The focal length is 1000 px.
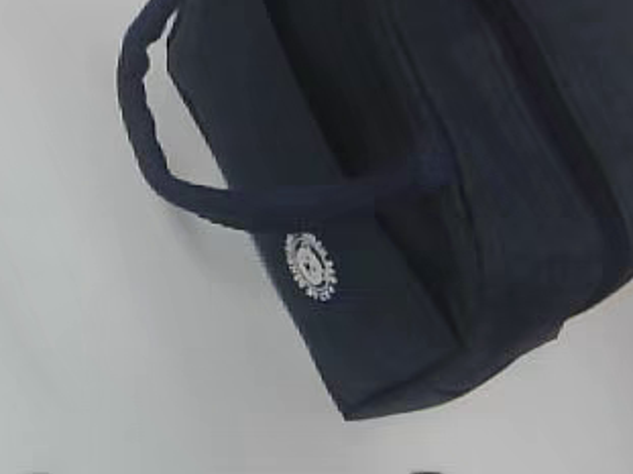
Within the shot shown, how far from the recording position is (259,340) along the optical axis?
498 millimetres

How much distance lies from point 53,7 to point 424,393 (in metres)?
0.289

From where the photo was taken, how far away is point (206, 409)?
1.586 ft

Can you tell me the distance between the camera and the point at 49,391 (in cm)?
47.4

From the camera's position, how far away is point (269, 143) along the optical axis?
41.6 centimetres

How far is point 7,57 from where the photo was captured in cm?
52.8

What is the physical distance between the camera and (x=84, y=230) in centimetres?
50.3

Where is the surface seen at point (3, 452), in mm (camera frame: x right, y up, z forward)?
(-149, -103, 462)

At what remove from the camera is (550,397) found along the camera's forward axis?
0.506 meters

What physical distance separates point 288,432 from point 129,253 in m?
0.121

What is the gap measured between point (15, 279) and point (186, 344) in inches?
3.63

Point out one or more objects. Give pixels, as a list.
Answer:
- small white round logo [316,261]

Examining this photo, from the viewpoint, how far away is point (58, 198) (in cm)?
50.7

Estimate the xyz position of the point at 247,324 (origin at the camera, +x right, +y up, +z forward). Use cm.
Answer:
(-3.5, -4.4, 50.0)

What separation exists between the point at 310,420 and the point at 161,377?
76 millimetres
